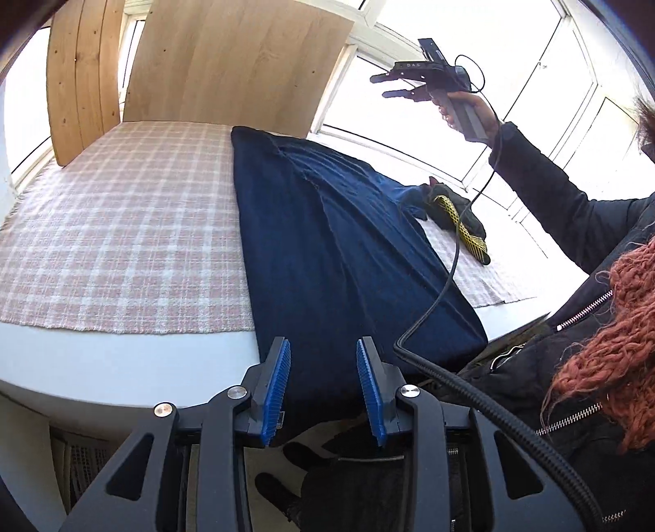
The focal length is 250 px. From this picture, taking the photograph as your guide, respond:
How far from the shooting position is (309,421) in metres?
0.231

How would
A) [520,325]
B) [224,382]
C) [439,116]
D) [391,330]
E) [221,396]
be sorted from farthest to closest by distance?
[439,116] > [520,325] > [391,330] > [224,382] > [221,396]

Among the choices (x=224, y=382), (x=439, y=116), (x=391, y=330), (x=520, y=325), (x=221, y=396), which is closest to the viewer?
(x=221, y=396)

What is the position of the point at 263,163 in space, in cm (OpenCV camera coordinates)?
(-11.9, -22.1, 44.4)

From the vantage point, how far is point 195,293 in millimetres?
245

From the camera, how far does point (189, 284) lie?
0.249 metres

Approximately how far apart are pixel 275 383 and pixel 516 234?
161.3 centimetres

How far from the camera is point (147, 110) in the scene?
17.01 inches

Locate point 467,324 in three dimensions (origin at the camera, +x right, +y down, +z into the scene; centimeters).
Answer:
(24.8, 8.2, 38.5)

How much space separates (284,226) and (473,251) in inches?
19.77

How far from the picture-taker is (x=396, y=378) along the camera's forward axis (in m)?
0.086

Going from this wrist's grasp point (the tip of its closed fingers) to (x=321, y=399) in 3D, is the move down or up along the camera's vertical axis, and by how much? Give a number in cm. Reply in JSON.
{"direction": "down", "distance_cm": 8.5}

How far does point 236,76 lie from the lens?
0.471m

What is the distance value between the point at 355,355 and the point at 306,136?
2.233ft

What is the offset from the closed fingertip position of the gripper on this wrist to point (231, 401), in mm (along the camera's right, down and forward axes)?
(-30, 5, -60)

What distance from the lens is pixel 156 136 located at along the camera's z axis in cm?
40.6

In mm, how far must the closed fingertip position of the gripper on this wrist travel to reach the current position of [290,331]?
131

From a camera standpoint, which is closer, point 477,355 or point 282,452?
point 477,355

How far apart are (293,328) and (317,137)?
2.097 ft

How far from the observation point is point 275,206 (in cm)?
37.2

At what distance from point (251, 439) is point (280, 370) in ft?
0.115

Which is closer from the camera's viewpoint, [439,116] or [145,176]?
[145,176]

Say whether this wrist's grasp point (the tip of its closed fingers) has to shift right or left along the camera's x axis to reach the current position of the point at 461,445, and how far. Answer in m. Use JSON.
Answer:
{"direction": "right", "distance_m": 0.046}

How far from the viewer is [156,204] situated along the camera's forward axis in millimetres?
294

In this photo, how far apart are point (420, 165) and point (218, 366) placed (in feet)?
3.425

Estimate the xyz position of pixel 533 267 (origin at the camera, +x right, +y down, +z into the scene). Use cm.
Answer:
(101.8, -4.9, 91.6)

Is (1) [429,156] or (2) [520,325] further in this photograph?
(1) [429,156]
